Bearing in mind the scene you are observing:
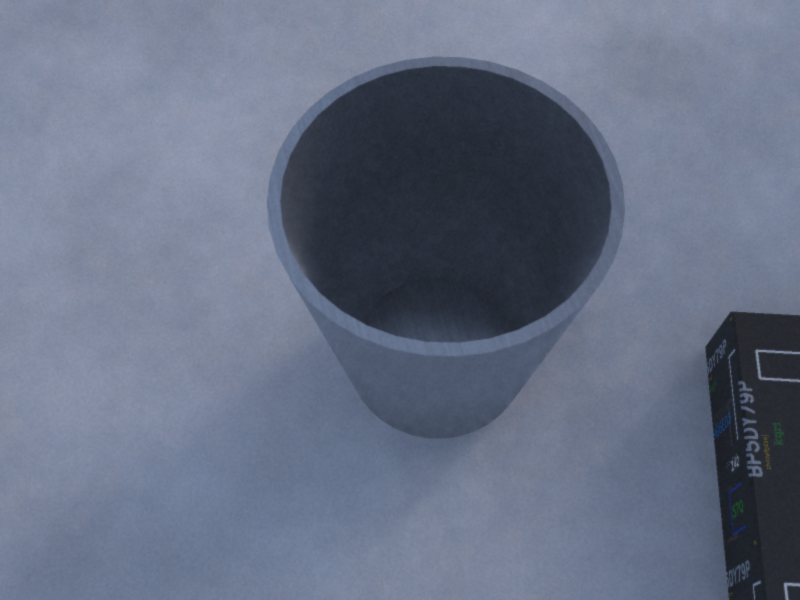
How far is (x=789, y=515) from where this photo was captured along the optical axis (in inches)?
8.84

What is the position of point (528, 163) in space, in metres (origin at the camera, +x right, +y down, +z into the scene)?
(0.033, -0.035, 0.227)

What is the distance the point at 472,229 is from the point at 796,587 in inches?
5.01

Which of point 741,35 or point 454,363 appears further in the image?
point 741,35

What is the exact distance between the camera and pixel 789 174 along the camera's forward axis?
0.304 m

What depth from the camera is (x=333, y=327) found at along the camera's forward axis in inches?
7.38

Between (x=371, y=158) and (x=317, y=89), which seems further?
(x=317, y=89)

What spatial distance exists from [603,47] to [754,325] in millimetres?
134

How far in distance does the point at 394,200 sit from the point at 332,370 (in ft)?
0.195

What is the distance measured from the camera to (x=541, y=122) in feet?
0.704

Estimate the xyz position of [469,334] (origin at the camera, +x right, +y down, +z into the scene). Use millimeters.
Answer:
(22, 11, 274)

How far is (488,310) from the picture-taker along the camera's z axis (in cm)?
27.8

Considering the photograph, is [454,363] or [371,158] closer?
[454,363]

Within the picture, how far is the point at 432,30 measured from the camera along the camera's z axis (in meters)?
0.338

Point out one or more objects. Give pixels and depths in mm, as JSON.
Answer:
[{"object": "cup", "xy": [444, 232], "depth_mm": 264}]

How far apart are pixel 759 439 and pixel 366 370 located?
10.9cm

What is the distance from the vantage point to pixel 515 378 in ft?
0.702

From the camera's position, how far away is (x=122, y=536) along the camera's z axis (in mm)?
251
